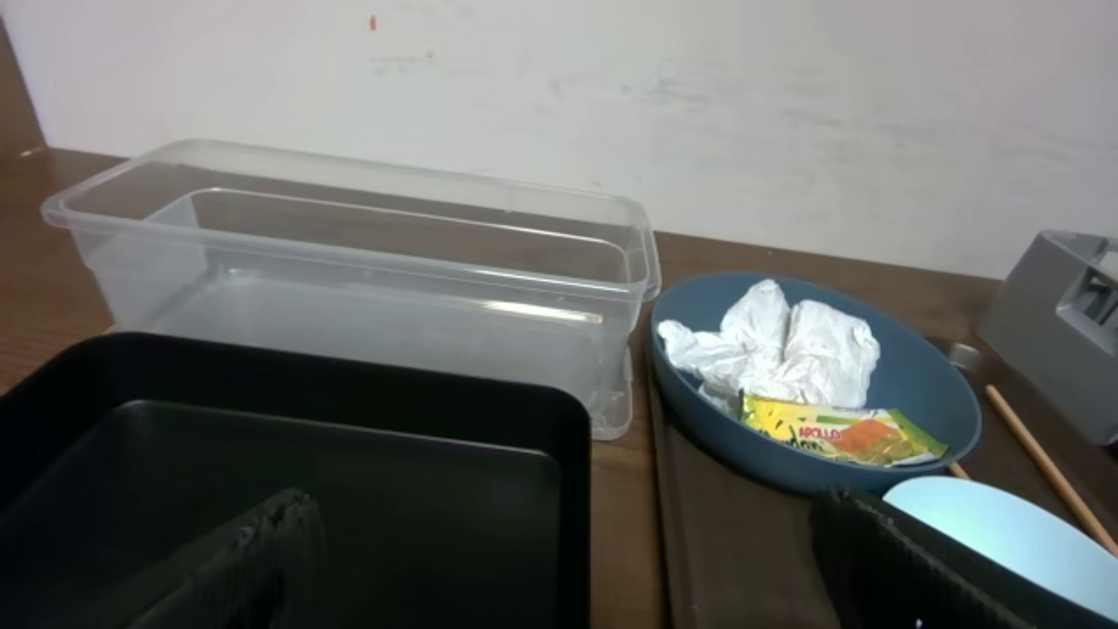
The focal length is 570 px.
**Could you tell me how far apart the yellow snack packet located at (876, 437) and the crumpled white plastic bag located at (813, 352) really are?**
8.1 cm

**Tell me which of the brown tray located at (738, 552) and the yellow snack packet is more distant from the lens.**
the yellow snack packet

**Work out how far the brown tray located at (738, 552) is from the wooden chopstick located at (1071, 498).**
22.6 cm

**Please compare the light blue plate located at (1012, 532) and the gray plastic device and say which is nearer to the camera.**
the light blue plate

